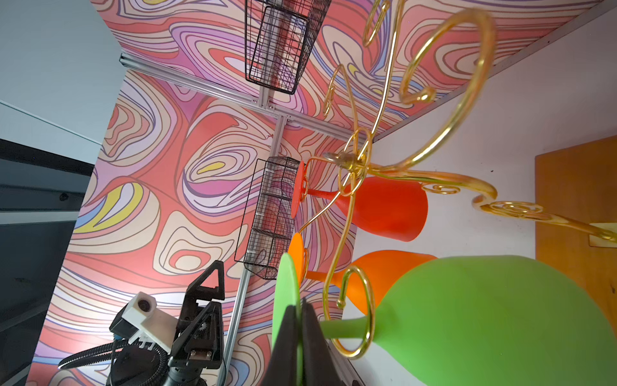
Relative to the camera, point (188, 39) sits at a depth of 62 cm.
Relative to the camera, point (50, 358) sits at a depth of 66 cm.
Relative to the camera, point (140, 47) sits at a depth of 69 cm.
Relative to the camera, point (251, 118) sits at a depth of 83 cm.
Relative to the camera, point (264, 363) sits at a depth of 78 cm.
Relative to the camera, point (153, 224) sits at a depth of 74 cm.
